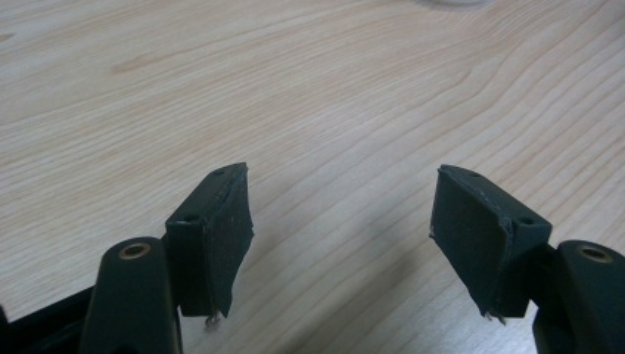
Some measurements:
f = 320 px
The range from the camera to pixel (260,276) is 10.7 cm.
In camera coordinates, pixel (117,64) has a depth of 15.5 cm.
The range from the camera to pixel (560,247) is 6.4 cm.
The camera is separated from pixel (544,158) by 13.6 cm.
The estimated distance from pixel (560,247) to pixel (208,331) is 9.5 cm.
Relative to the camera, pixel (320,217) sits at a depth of 11.9 cm.
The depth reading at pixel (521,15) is 18.8 cm.
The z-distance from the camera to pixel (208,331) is 9.8 cm.
